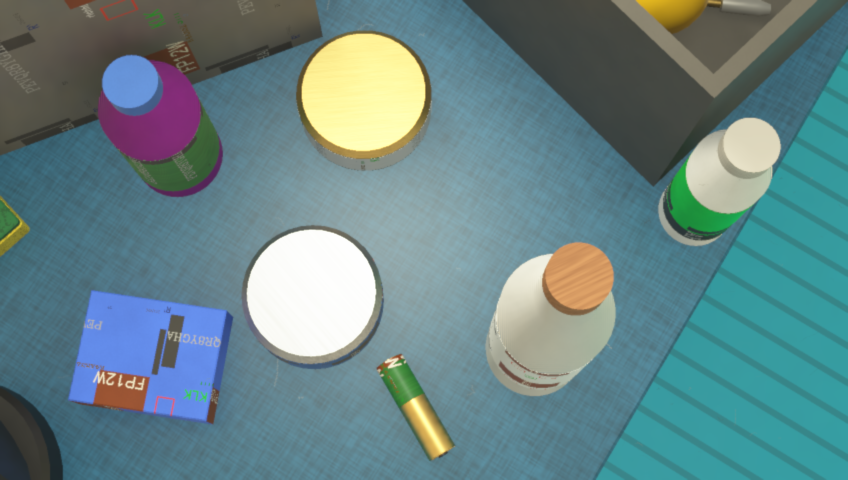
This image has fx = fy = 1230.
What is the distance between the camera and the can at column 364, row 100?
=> The can at column 364, row 100 sits about 76.5 centimetres away.
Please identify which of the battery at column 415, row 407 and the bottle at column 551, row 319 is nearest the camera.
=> The bottle is the nearer one.
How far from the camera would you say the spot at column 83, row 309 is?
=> I'd estimate 77.1 centimetres.
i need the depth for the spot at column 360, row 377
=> Around 76.2 centimetres.
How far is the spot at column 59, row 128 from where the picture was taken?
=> That's 78.8 centimetres.
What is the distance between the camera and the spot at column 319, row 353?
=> About 73.0 centimetres.
